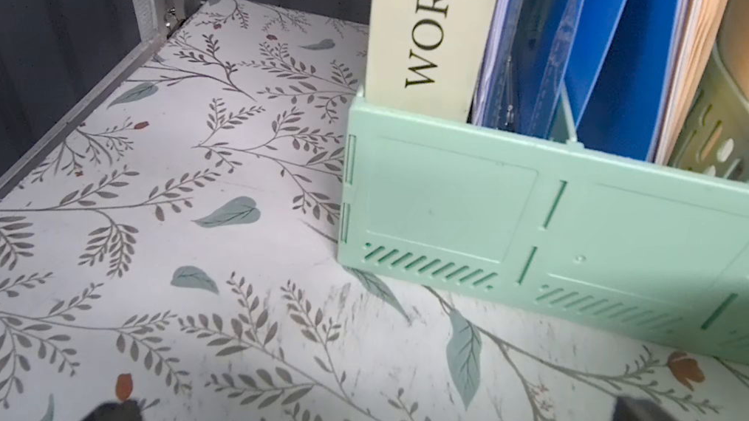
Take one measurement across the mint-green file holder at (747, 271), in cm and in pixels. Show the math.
Actual size ≈ 10.5 cm
Edge pixels: (685, 348), (743, 97)
Size in the image = √((743 - 685)² + (348 - 97)²) = 258 px
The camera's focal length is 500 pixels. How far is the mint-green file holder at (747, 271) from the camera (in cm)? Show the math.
Depth = focal length · actual size / size in the image = 500 · 10.5 / 258 = 20.3 cm
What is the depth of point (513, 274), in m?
0.219
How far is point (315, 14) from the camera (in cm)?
43.9
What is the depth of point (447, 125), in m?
0.181
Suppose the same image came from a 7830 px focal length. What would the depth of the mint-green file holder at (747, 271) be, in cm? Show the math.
Depth = focal length · actual size / size in the image = 7830 · 10.5 / 258 = 318.7 cm
